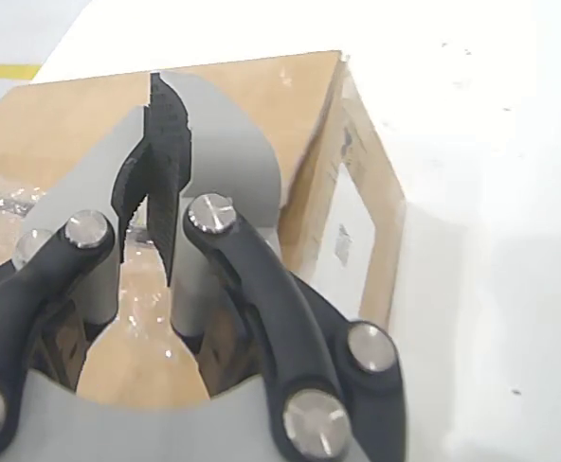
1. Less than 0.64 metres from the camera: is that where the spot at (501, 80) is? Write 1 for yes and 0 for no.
1
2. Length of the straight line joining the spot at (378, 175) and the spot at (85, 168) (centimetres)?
22.3 centimetres
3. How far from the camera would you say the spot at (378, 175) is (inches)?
11.6 inches
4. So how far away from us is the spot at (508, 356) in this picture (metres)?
0.318 metres
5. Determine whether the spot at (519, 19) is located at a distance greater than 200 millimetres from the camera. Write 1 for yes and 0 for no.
1
